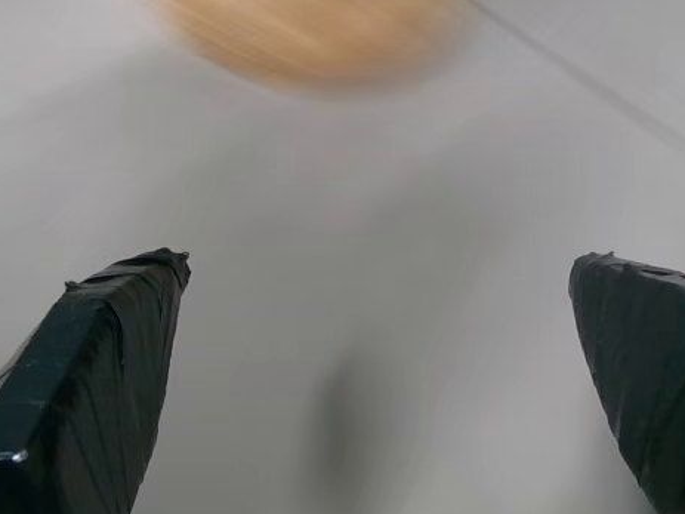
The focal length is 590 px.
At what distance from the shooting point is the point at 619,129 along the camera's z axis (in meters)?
0.230

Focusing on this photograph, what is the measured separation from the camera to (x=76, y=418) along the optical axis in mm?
61

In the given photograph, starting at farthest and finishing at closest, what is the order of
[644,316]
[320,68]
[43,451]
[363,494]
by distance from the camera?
[320,68] > [363,494] > [644,316] > [43,451]

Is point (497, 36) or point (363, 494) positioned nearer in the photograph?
point (363, 494)

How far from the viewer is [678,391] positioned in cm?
7.4

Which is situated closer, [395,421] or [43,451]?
[43,451]

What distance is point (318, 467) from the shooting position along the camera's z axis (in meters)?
0.144

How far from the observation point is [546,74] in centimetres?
23.8

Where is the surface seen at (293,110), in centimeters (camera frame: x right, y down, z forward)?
(-1.8, -5.4, 21.0)

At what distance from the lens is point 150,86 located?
204mm

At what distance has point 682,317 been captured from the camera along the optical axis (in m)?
0.075

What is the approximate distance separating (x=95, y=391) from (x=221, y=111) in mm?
156

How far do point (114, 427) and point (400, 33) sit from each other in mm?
196

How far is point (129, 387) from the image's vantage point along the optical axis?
0.075 meters

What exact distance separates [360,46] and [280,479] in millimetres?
156

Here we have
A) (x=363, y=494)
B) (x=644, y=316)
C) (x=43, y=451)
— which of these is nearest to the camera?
(x=43, y=451)

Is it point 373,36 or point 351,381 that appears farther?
point 373,36

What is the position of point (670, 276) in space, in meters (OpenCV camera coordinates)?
(0.045, 0.003, 0.083)

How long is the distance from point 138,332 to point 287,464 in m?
0.076

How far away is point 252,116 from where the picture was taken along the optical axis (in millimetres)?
206

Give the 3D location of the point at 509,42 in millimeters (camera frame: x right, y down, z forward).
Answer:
(70, -91, 243)

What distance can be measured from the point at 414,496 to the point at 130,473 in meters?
0.085
